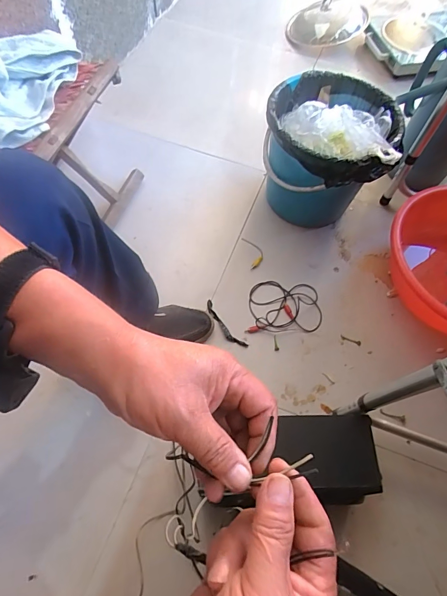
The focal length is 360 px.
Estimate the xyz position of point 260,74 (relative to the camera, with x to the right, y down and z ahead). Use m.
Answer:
(0.126, -0.761, 1.233)

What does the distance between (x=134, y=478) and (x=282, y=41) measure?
1.321 m

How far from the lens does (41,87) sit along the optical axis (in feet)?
2.107

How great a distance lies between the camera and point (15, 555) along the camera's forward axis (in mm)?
597

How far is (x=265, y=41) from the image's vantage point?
1.190 m

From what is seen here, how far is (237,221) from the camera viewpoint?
0.908 meters

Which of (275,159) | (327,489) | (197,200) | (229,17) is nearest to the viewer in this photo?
(327,489)

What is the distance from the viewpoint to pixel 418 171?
947 mm

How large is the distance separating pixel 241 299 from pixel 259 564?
2.090 ft

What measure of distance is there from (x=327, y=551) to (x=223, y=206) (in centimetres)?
81.9

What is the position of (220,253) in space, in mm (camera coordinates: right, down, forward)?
(-6, -106, 867)

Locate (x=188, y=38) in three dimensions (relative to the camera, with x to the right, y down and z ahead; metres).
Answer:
(-0.114, -0.856, 1.199)

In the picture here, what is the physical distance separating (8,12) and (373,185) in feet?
3.007

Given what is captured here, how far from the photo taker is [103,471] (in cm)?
65.5

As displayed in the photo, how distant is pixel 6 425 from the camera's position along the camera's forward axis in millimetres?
661

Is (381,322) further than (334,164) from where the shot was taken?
Yes

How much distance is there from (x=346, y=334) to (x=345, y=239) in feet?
0.817

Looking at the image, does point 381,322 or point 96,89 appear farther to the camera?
point 381,322

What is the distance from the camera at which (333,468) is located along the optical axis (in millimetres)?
568

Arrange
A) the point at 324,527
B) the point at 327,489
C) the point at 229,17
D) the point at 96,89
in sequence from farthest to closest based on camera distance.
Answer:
the point at 229,17 > the point at 96,89 > the point at 327,489 > the point at 324,527

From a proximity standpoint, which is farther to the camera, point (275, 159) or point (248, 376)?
point (275, 159)

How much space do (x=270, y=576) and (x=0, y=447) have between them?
0.640 meters

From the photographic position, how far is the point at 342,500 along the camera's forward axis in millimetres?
565
